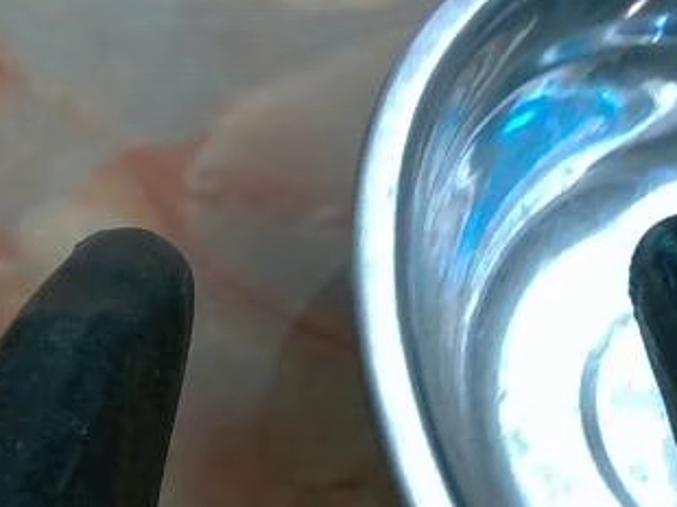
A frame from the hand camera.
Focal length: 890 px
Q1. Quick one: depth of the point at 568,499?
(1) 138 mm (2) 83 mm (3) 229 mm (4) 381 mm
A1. (1)

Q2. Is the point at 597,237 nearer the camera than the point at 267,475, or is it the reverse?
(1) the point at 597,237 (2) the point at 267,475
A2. (2)

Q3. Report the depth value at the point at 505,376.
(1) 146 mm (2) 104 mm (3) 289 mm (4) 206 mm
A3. (1)

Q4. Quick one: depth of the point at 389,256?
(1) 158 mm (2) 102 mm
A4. (2)

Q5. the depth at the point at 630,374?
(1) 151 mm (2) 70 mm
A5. (1)

